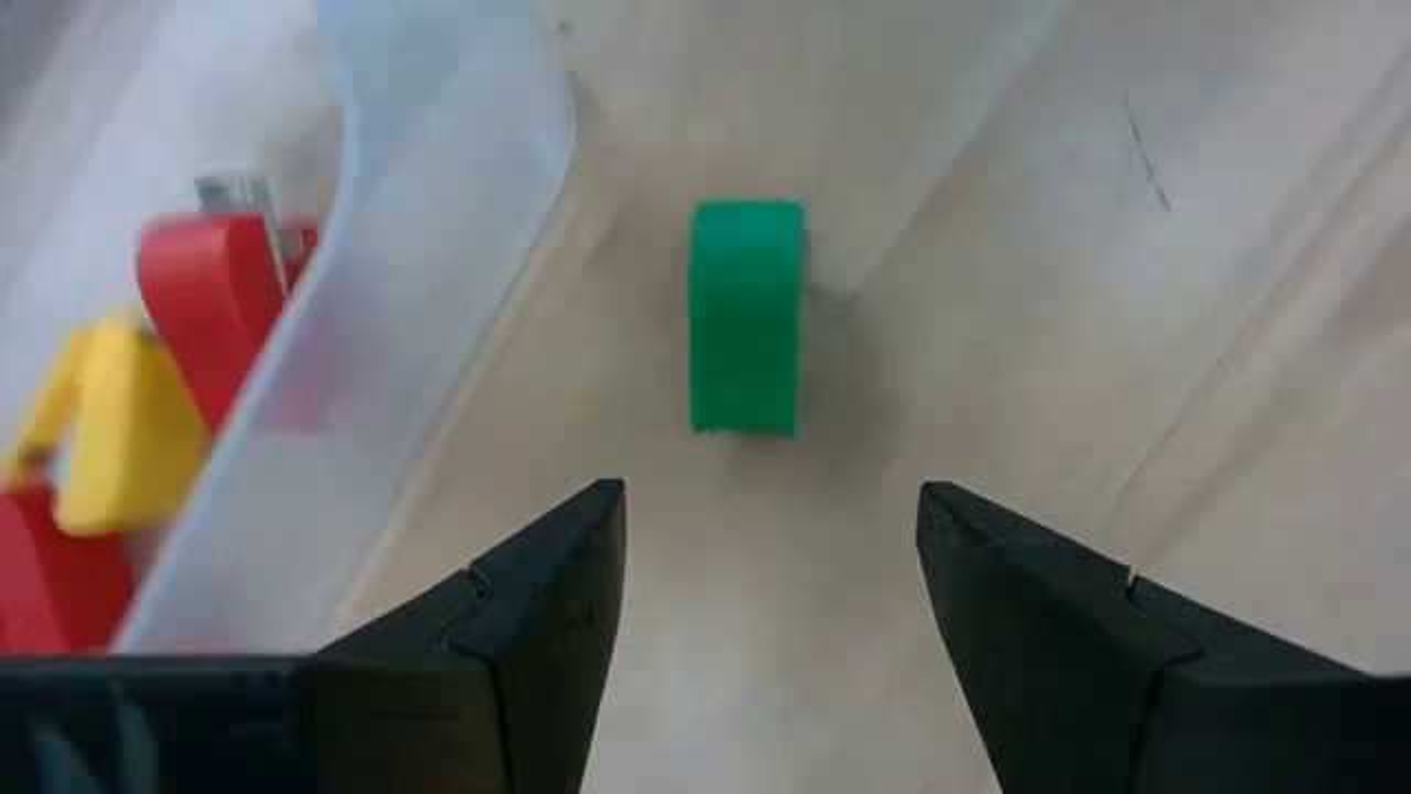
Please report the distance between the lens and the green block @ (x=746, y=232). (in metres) 0.110 metres
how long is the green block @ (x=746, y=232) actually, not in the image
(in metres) 0.037 metres
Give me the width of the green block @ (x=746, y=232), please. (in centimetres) 1.7 centimetres
